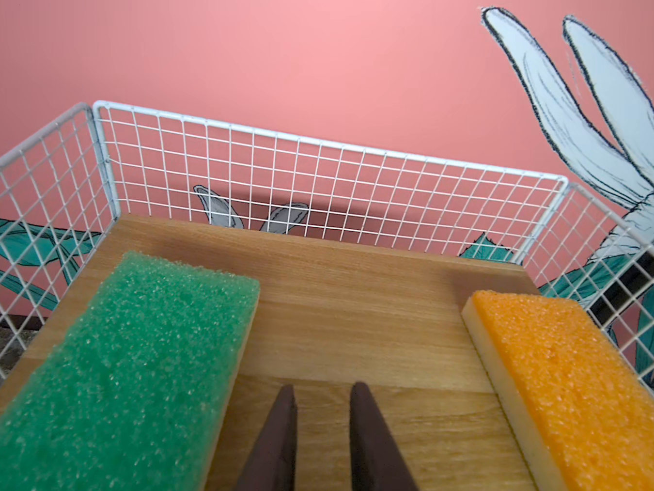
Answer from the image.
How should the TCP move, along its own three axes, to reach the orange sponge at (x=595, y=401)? 5.0 inches right, 2.0 inches down and 1.3 inches forward
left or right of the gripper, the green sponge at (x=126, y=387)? left
